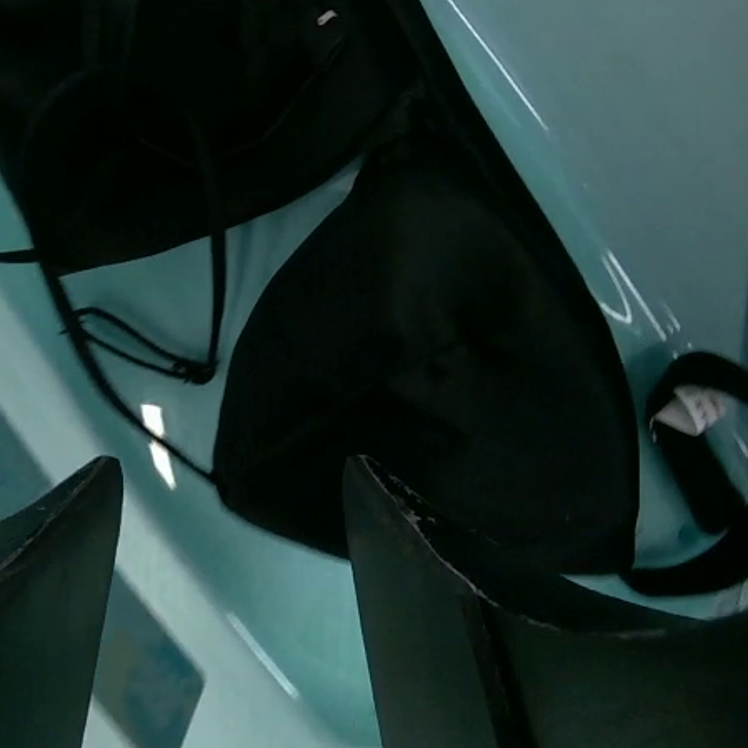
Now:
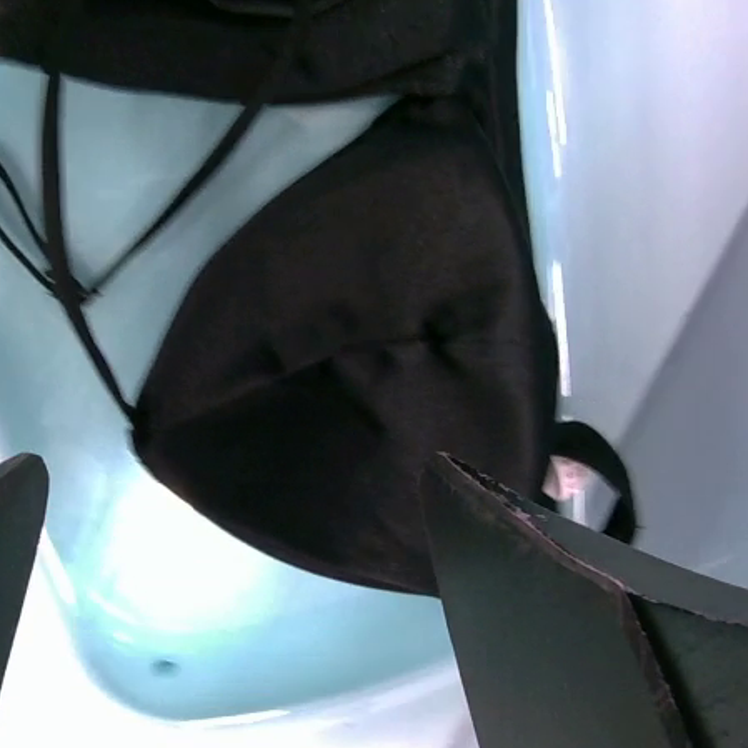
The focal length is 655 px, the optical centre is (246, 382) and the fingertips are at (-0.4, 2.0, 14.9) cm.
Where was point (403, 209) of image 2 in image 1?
[394, 241]
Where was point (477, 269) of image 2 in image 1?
[481, 263]
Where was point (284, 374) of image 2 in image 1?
[337, 408]
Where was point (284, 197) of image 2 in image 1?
[281, 272]
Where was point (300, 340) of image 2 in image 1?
[343, 376]
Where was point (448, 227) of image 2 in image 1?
[438, 239]
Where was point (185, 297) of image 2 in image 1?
[235, 374]
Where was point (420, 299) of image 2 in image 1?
[443, 307]
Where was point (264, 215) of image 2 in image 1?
[269, 292]
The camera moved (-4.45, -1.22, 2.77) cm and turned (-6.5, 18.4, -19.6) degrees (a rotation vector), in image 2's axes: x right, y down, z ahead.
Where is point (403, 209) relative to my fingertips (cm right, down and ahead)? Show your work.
Match in image 1: (394, 241)
Lens distortion: small
Corrected for the turn = (394, 241) rotated by (6.5, -18.4, 19.6) degrees = (237, 190)
Disparity in x = 237 - 403 = -166 px
Pixels from centre = 237 - 246 = -9 px
Depth = (focal length * move right - pixels from centre * move ahead) / disparity = (655 * (-4.45) - (-9) * 2.77) / (-166) = (-2914.75 - (-24.93)) / (-166) = -2889.82 / (-166) = 17.4 cm
Right of the camera = (x - centre x) * depth / focal length = (403 - 246) * 17.4 / 655 = 4.2 cm
Down from the camera = (y - centre y) * depth / focal length = (209 - 382) * 17.4 / 655 = -4.6 cm
From the fingertips = (right, down, depth) - fingertips = (4.2, -4.6, 17.4) - (-0.4, 2.0, 14.9) = (4.6, -6.6, 2.5) cm
Between the fingers? no
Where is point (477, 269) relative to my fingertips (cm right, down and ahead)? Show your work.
Match in image 1: (481, 263)
Lens distortion: small
Corrected for the turn = (481, 263) rotated by (6.5, -18.4, 19.6) degrees = (304, 244)
Disparity in x = 304 - 477 = -173 px
Pixels from centre = 304 - 246 = 58 px
Depth = (focal length * move right - pixels from centre * move ahead) / disparity = (655 * (-4.45) - 58 * 2.77) / (-173) = (-2914.75 - 160.66) / (-173) = -3075.41 / (-173) = 17.8 cm
Right of the camera = (x - centre x) * depth / focal length = (477 - 246) * 17.8 / 655 = 6.3 cm
Down from the camera = (y - centre y) * depth / focal length = (269 - 382) * 17.8 / 655 = -3.1 cm
From the fingertips = (right, down, depth) - fingertips = (6.3, -3.1, 17.8) - (-0.4, 2.0, 14.9) = (6.7, -5.1, 2.9) cm
Between the fingers? no
